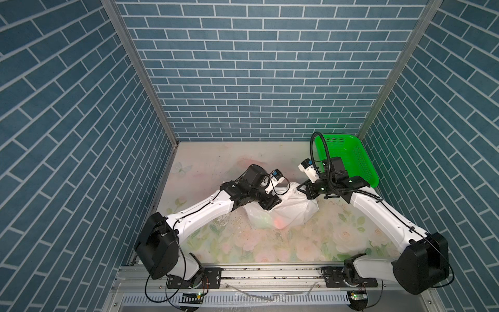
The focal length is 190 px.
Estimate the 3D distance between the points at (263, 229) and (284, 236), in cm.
10.2
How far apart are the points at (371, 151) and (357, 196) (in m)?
0.725
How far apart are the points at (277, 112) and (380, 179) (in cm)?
68.2
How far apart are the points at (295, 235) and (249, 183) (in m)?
0.412
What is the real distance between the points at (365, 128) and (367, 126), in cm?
1.7
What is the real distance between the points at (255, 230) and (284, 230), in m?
0.132
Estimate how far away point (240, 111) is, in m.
1.100
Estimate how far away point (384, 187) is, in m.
1.028
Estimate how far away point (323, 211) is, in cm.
93.6
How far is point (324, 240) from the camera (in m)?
0.852
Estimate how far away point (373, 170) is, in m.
0.993
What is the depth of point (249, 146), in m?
1.242
